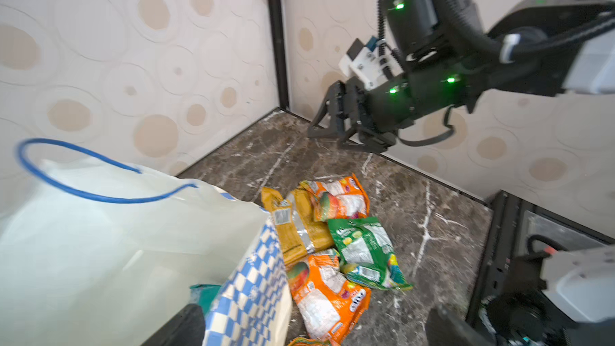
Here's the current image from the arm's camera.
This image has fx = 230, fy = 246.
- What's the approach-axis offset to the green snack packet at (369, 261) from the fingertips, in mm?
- Approximately 272 mm.
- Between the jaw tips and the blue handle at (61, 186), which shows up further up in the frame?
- In the frame, the blue handle at (61, 186) appears further up.
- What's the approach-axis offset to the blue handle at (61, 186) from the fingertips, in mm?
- Approximately 171 mm.
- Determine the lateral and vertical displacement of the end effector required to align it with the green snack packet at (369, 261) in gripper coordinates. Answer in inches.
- Shift 4.1 in to the right and 9.2 in down.
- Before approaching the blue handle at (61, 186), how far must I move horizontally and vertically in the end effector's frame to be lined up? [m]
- The alignment correction needed for the blue handle at (61, 186) in the end effector's frame is 0.292 m to the left and 0.029 m down.
